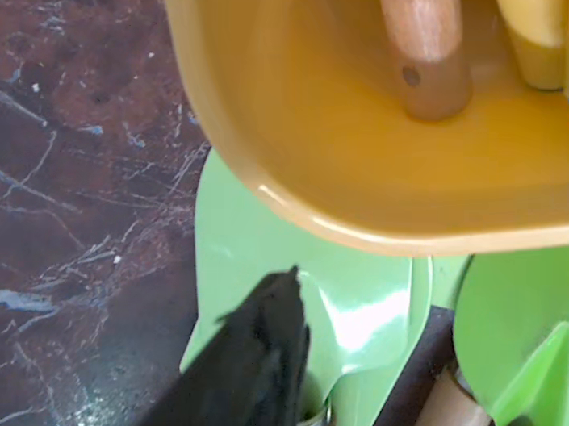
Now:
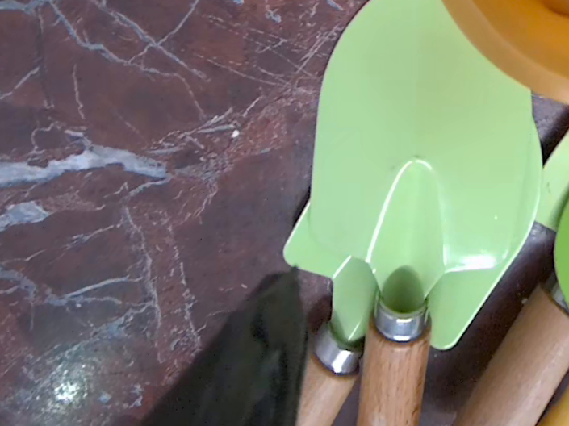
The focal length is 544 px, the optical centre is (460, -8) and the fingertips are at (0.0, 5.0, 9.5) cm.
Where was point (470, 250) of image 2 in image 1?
[364, 350]
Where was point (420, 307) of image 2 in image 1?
[321, 410]
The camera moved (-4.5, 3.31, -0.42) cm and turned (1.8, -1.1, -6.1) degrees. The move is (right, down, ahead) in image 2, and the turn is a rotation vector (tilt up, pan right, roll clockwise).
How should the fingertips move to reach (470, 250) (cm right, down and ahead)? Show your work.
Same point in image 1: (364, 350)
Lens distortion: small
Without the rotation = (364, 350) rotated by (-1.8, 1.1, 6.1) degrees = (334, 362)
Parallax in x = 334 - 470 = -136 px
Pixels from centre = 334 - 460 = -126 px
Depth = (focal length * move right - pixels from centre * move ahead) / parallax = (544 * (-4.5) - (-126) * (-0.42)) / (-136) = (-2448 - 52.92) / (-136) = -2500.92 / (-136) = 18.4 cm
Right of the camera ≈ 0.3 cm
Down from the camera ≈ 8.2 cm
From the fingertips = (right, down, depth) - fingertips = (0.3, 8.2, 18.4) - (0.0, 5.0, 9.5) = (0.3, 3.2, 8.9) cm
Between the fingers? no
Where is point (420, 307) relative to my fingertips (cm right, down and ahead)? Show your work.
Same point in image 1: (321, 410)
Lens distortion: small
Without the rotation = (321, 410) rotated by (-1.8, 1.1, 6.1) degrees = (283, 418)
Parallax in x = 283 - 420 = -137 px
Pixels from centre = 283 - 460 = -177 px
Depth = (focal length * move right - pixels from centre * move ahead) / parallax = (544 * (-4.5) - (-177) * (-0.42)) / (-137) = (-2448 - 74.34) / (-137) = -2522.34 / (-137) = 18.4 cm
Right of the camera ≈ -1.4 cm
Down from the camera ≈ 10.0 cm
From the fingertips = (right, down, depth) - fingertips = (-1.4, 10.0, 18.4) - (0.0, 5.0, 9.5) = (-1.4, 5.0, 8.9) cm
Between the fingers? no
